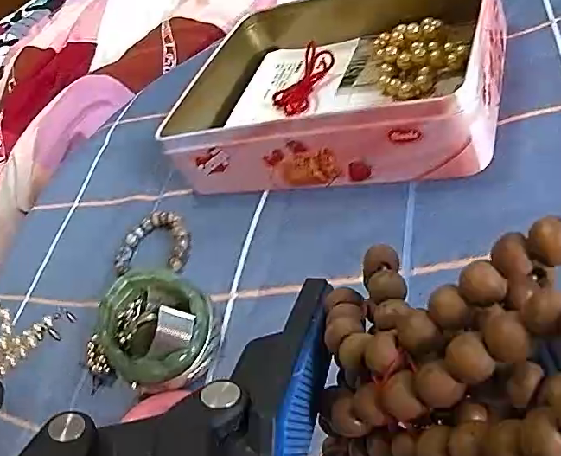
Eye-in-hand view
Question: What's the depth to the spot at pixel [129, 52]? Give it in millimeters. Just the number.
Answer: 771

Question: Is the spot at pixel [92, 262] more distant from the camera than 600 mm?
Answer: no

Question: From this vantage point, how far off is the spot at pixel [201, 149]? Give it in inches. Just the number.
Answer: 12.2

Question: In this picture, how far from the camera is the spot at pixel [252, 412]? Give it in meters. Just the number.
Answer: 0.083

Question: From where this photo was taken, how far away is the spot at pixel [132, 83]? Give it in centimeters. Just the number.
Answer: 72.9

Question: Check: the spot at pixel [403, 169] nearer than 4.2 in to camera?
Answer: no

